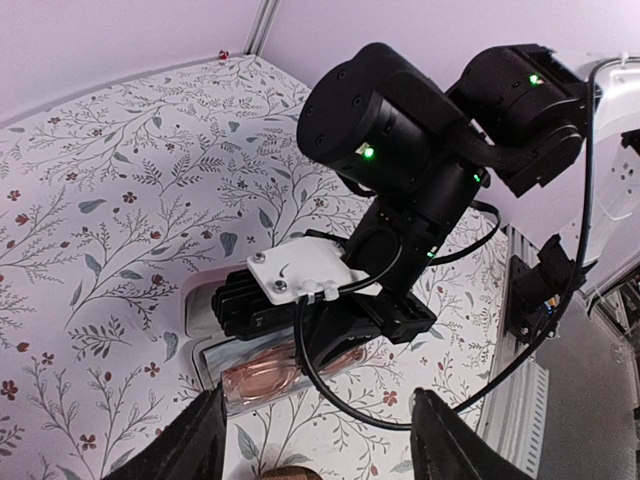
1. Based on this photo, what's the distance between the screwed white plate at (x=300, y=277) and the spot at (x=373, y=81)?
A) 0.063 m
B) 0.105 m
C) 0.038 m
B) 0.105 m
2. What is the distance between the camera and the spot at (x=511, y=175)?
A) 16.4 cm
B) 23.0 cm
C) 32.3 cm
A) 16.4 cm
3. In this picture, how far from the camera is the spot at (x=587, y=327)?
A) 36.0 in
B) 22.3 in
B) 22.3 in
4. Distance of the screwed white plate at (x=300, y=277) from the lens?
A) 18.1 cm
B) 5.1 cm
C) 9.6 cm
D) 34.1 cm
A) 18.1 cm
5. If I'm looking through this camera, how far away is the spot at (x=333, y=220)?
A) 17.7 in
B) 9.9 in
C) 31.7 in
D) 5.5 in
A) 17.7 in
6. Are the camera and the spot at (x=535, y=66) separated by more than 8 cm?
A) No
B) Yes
B) Yes
